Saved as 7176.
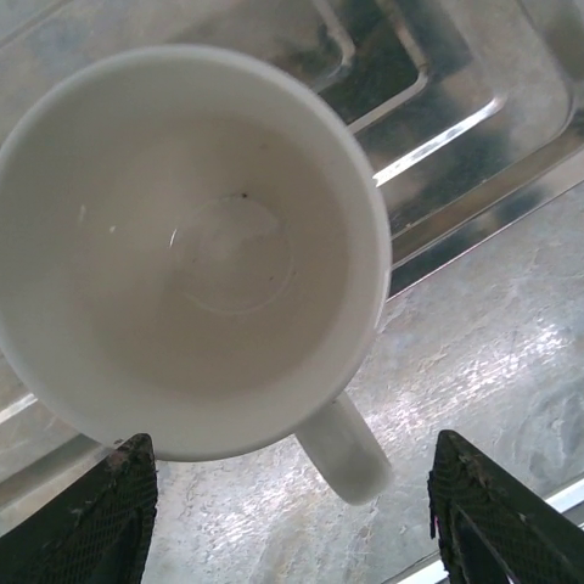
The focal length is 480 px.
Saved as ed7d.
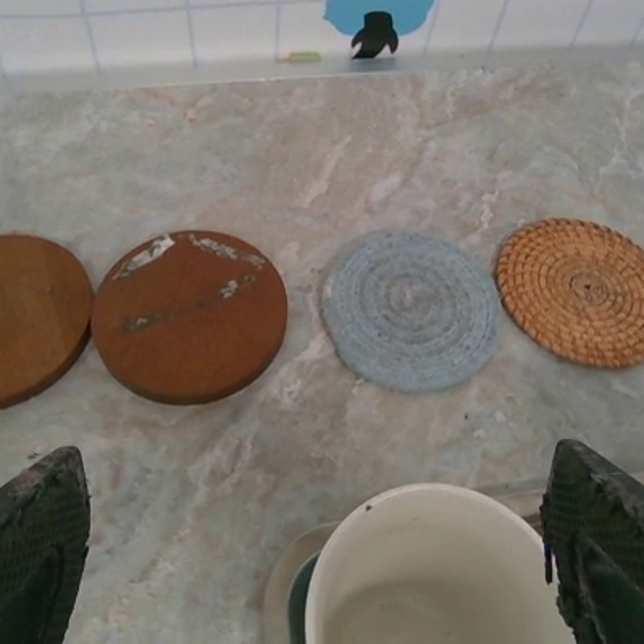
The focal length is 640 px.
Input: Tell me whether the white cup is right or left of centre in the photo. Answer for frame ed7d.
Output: Right.
